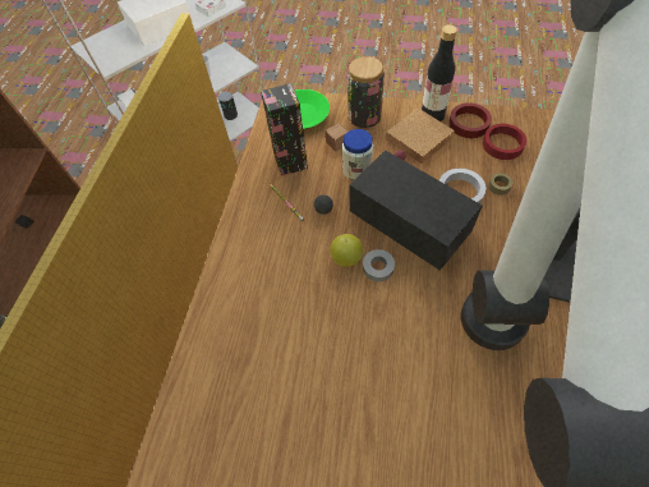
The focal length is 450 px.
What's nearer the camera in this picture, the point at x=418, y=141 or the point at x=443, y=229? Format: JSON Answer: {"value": "point at x=443, y=229"}
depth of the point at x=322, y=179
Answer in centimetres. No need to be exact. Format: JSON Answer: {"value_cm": 103}
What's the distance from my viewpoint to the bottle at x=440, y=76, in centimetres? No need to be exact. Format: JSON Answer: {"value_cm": 100}
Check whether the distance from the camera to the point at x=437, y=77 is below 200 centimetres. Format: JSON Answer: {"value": true}
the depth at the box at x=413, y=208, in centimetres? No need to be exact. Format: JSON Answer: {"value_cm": 87}
